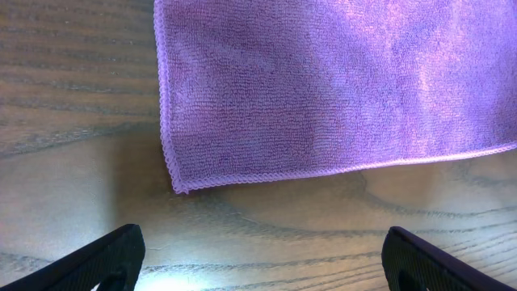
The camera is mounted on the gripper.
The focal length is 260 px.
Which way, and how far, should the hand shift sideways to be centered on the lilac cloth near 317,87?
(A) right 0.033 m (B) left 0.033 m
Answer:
A
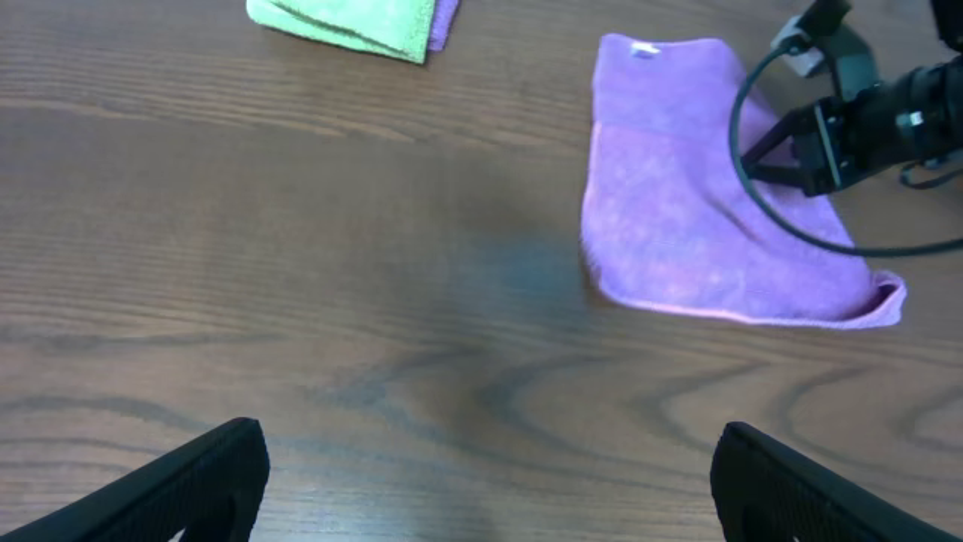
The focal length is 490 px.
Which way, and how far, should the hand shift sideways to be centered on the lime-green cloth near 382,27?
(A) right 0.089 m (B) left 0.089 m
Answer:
B
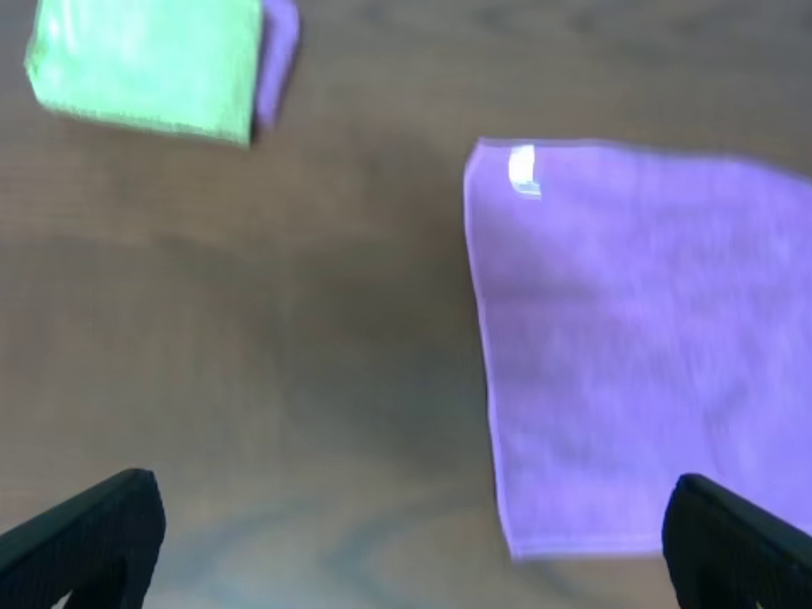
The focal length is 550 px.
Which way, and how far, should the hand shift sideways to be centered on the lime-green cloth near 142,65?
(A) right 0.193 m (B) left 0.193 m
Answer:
B
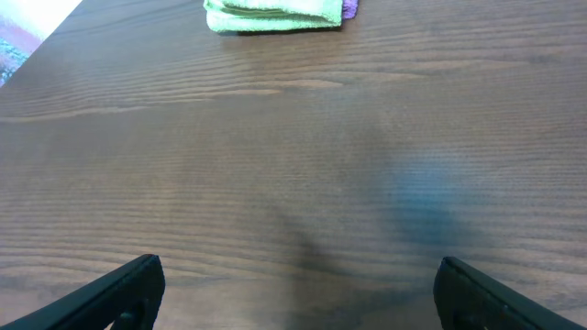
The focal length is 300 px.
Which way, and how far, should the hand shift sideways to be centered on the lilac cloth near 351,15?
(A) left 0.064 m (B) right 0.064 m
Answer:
B
